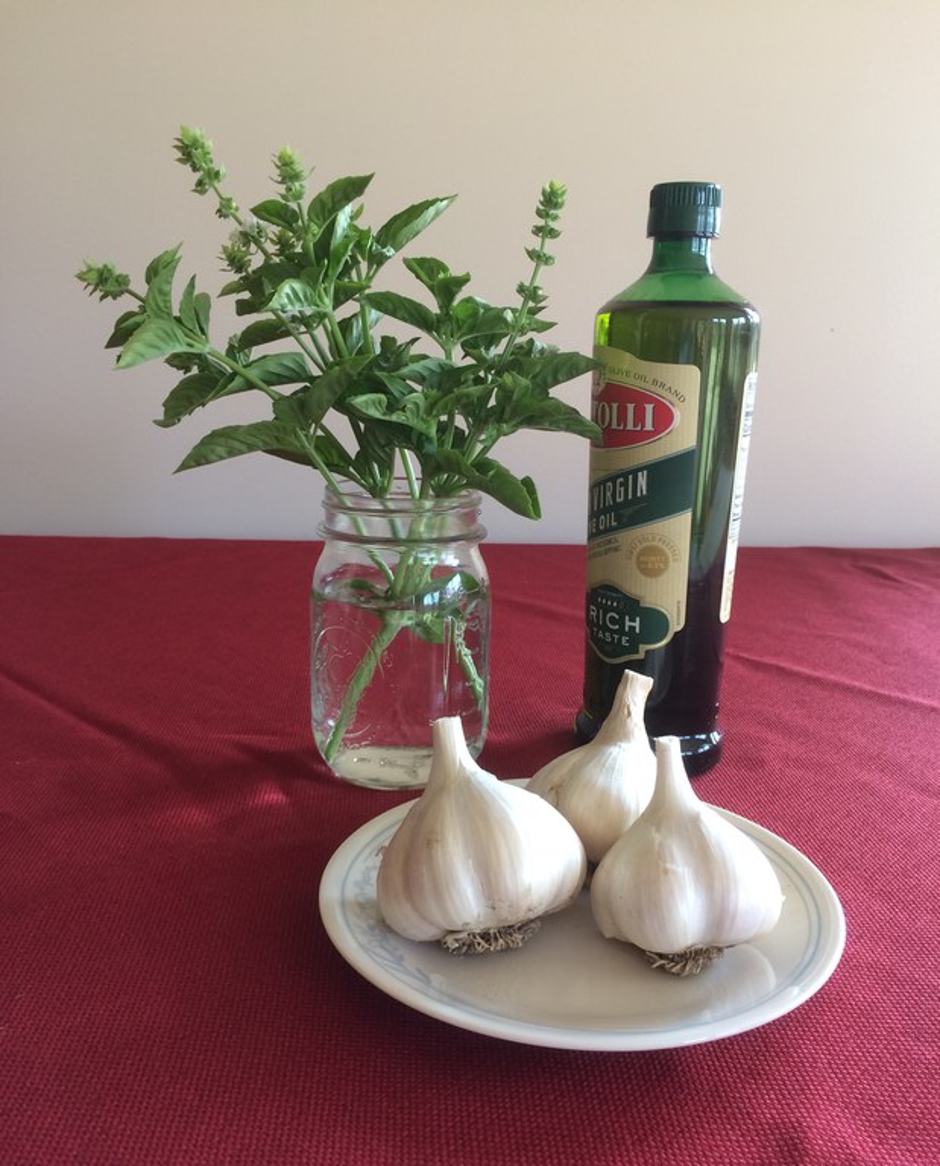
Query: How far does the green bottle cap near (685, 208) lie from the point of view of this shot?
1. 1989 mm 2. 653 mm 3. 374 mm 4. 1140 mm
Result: 2.
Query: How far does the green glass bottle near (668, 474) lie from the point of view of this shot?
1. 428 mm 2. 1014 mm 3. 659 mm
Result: 3.
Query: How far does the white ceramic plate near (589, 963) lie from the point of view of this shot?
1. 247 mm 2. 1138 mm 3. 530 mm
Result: 3.
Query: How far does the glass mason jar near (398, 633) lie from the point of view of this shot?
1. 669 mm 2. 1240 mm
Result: 1.
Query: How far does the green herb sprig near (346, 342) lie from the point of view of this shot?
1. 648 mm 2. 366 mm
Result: 1.
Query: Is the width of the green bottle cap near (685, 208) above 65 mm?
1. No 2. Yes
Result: 1.
